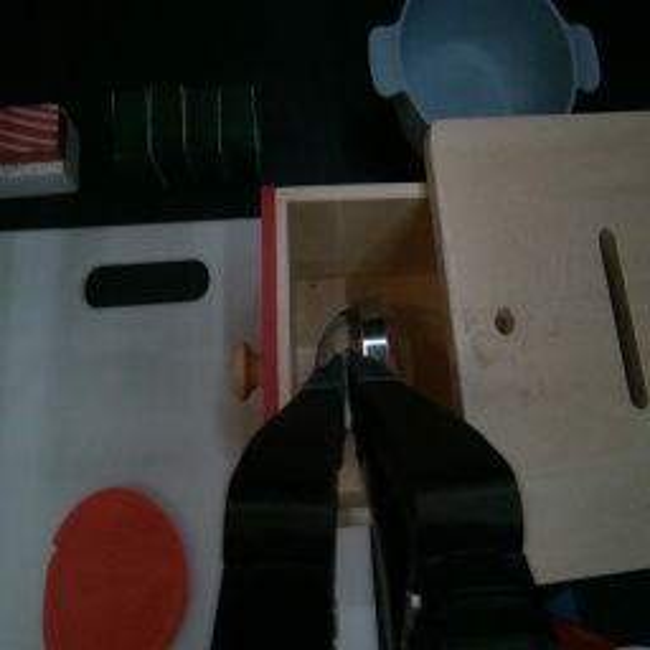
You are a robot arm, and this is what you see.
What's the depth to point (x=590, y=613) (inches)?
9.5 inches.

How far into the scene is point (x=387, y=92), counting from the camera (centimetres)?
24.5 centimetres.

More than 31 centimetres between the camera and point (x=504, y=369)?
Nope.

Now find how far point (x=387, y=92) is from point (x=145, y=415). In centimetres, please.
21.3 centimetres.

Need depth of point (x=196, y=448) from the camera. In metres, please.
0.245 metres.

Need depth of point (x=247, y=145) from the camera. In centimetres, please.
24.8 centimetres.

